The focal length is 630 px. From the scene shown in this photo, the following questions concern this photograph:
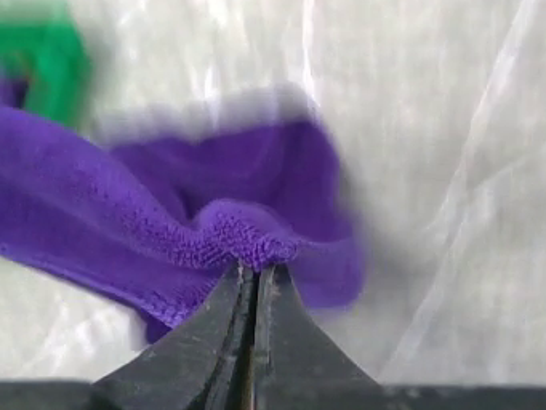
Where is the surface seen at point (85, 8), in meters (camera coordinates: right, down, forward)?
(-0.212, -0.222, 0.710)

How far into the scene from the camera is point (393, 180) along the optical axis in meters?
0.543

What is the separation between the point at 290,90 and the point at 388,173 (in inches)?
5.07

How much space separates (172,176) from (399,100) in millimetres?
226

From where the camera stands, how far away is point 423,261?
514 millimetres

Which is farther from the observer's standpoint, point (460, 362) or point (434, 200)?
point (434, 200)

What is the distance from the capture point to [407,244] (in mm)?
523

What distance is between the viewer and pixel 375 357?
1.652 ft

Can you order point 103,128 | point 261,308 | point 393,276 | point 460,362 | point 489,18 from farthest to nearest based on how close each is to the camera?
point 103,128, point 489,18, point 393,276, point 460,362, point 261,308

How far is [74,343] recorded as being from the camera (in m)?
0.588

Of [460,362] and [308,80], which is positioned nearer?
[460,362]

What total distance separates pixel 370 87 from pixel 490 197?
14.9cm

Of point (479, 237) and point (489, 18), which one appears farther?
point (489, 18)

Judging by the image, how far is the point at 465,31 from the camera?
56.3 centimetres

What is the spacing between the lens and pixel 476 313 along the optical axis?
1.609 feet

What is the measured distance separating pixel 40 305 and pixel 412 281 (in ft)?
1.161

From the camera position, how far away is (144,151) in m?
0.626

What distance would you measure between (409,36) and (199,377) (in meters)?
0.547

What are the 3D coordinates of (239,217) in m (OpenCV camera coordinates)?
(-0.008, 0.003, 0.153)

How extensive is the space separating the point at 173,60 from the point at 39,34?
14.5 centimetres

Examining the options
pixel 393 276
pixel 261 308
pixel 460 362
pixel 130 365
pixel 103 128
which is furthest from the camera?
pixel 103 128

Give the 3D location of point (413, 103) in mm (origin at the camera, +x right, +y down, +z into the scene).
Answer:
(126, -91, 558)

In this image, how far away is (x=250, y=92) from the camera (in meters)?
0.612
